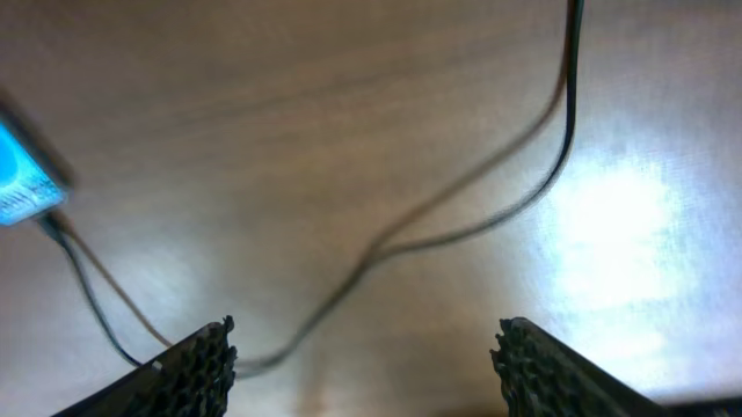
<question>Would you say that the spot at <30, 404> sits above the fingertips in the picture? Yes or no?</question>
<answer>No</answer>
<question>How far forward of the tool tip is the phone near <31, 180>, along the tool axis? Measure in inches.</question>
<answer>About 6.2 in</answer>
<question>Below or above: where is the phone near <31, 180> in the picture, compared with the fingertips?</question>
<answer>Above</answer>
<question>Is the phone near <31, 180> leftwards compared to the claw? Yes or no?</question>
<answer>Yes</answer>
